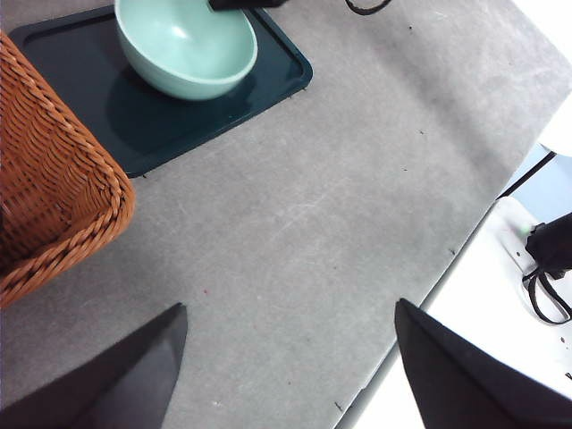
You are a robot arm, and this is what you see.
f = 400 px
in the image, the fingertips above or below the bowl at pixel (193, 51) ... below
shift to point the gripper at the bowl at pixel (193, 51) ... 9.9 centimetres left; 8.2 centimetres up
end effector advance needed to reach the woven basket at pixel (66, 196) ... 17.1 centimetres
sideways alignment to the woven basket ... 16.1 centimetres left
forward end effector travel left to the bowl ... 33.0 centimetres
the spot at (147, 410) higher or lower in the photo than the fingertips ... lower
